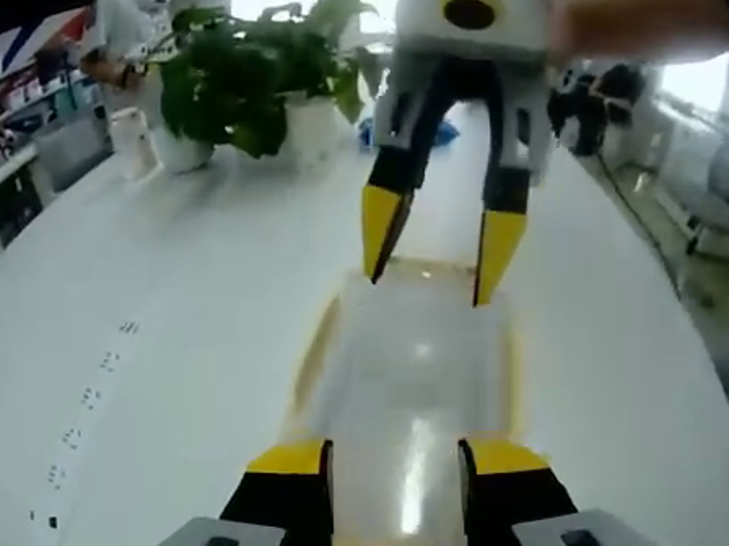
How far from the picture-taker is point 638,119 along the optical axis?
2.20m

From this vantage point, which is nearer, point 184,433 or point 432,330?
point 184,433

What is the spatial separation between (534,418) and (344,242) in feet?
0.85

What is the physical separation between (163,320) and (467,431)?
0.28 m

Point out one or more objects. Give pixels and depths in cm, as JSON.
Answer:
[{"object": "container", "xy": [415, 376], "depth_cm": 24.5}]

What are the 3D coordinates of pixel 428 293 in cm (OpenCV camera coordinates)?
(5.8, 1.8, 31.1)

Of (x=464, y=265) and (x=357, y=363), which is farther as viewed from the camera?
(x=464, y=265)

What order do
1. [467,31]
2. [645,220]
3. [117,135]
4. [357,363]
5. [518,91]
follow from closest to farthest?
[467,31] < [518,91] < [357,363] < [117,135] < [645,220]

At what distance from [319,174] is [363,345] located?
32.7cm

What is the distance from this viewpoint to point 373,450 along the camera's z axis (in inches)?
7.94

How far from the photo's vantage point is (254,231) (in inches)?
15.68

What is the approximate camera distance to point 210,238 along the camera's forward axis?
0.39 metres

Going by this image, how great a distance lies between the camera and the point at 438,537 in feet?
0.51

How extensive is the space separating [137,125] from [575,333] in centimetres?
76.8

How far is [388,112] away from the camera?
0.17 meters

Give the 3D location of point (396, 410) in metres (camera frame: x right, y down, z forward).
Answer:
(0.021, 0.095, 0.224)

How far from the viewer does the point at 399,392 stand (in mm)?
235

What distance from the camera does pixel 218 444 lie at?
203mm
